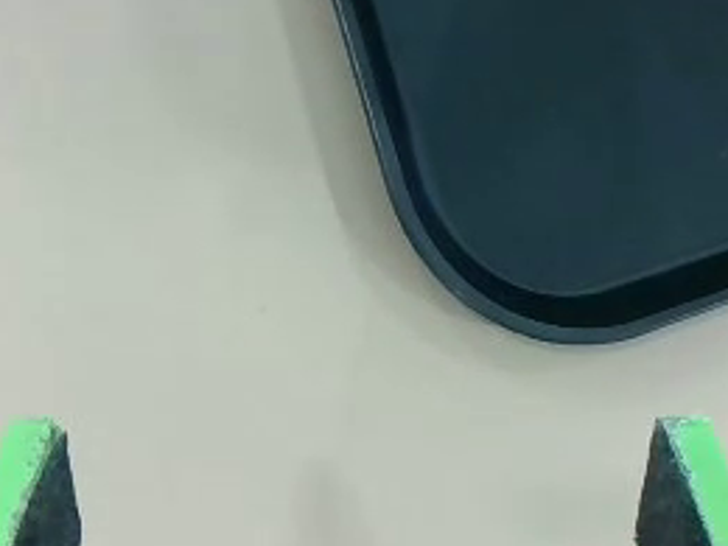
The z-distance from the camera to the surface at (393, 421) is 29cm.
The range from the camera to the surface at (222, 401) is 28cm.
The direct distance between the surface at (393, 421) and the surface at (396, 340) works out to 2cm.
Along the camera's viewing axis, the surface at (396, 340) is 29cm out.
